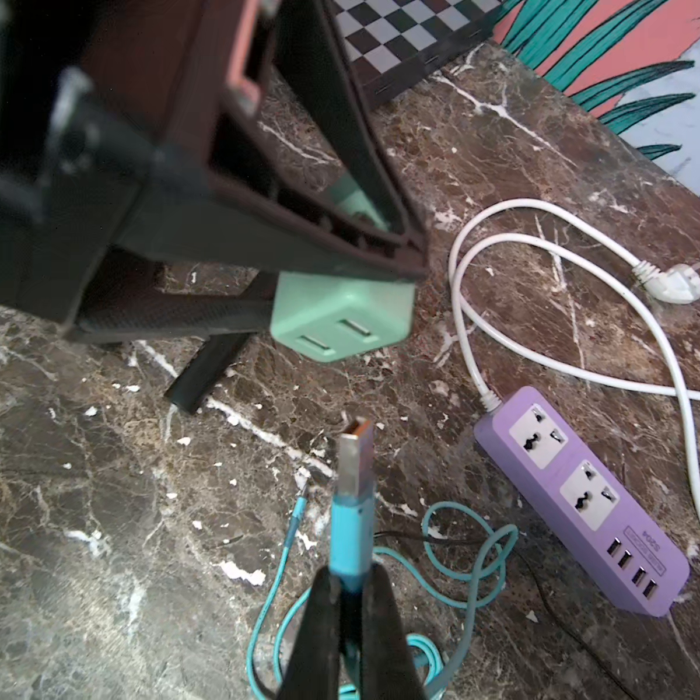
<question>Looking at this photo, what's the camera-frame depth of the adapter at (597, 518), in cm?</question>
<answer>27.2</answer>
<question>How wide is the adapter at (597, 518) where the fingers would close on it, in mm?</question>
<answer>56</answer>
